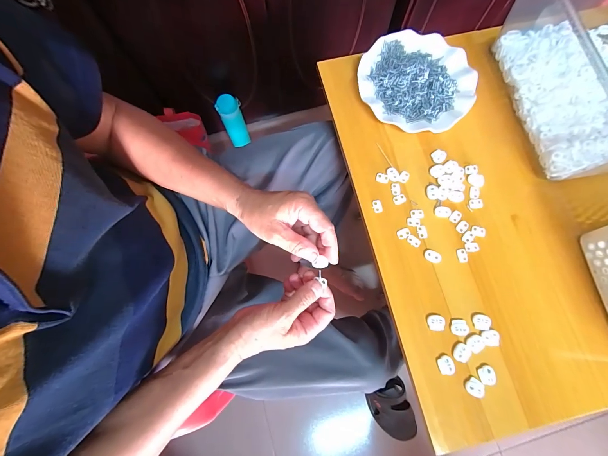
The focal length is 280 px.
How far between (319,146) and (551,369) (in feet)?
1.500

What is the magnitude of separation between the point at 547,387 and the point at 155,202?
57.8 cm

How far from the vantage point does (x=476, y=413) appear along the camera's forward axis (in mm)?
341

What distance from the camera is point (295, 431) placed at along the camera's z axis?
867 mm

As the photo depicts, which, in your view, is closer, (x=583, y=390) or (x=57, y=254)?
(x=57, y=254)

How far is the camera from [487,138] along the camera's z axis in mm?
445

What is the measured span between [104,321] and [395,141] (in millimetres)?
443

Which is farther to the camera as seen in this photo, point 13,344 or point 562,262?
point 562,262

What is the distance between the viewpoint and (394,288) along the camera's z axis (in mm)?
389

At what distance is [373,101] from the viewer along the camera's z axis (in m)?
0.442

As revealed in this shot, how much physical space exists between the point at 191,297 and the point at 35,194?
236mm

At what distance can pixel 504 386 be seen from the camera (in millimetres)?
349

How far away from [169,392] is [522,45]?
2.285 ft

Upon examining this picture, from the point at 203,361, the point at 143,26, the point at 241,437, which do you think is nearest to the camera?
the point at 203,361

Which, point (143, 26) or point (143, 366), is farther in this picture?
point (143, 26)

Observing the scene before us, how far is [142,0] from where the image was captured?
0.542m

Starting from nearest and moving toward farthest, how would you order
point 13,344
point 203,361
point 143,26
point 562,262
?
1. point 13,344
2. point 203,361
3. point 562,262
4. point 143,26

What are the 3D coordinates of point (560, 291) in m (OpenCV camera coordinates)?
(0.352, 0.087, 0.381)

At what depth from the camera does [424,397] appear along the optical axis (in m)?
0.343

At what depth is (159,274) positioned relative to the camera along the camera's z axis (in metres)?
0.331

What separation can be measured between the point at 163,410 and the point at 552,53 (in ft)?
2.391

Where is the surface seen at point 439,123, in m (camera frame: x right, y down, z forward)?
(0.210, -0.162, 0.429)

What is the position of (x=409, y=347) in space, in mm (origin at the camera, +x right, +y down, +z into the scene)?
(138, 157, 362)
